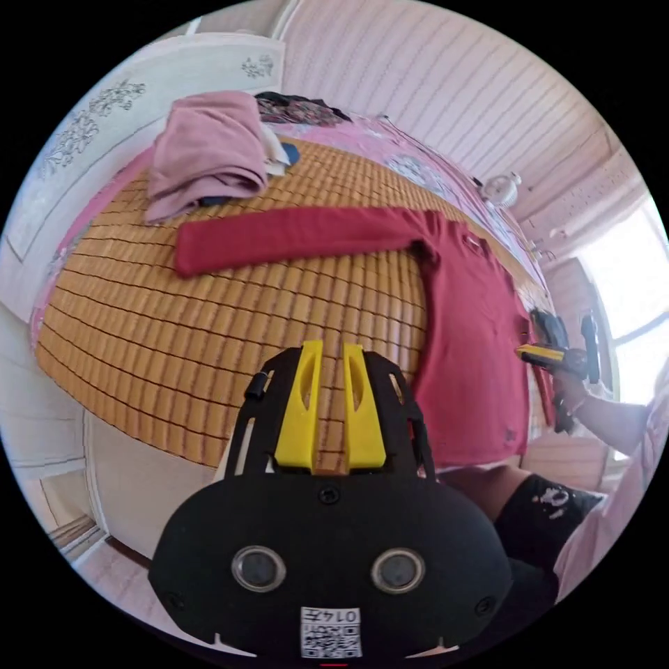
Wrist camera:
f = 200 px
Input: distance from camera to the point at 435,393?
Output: 0.265 m
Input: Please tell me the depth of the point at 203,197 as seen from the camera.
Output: 0.212 m
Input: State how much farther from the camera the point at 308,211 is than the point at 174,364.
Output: 0.101 m
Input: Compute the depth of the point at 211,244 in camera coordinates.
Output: 0.213 m
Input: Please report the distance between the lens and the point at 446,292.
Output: 0.334 m
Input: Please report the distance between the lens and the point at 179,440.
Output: 0.157 m
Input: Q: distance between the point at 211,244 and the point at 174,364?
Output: 0.160 m
